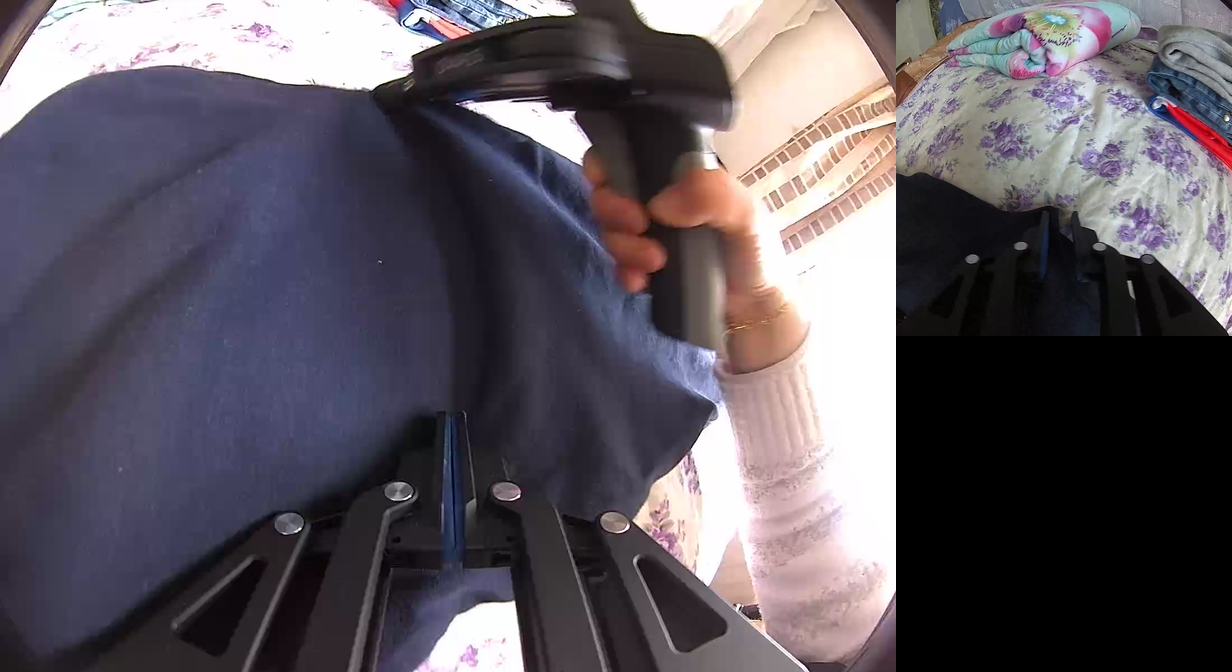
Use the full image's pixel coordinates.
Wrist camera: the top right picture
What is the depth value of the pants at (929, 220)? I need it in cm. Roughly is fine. about 11 centimeters
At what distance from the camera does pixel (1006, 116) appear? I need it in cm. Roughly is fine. about 17 centimeters
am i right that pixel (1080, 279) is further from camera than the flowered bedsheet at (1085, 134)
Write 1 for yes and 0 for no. 0
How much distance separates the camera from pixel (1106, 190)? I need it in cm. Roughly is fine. about 13 centimeters
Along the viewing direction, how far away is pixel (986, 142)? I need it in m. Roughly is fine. about 0.15 meters
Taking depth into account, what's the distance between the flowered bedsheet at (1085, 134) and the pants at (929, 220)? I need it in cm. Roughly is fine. about 18 centimeters
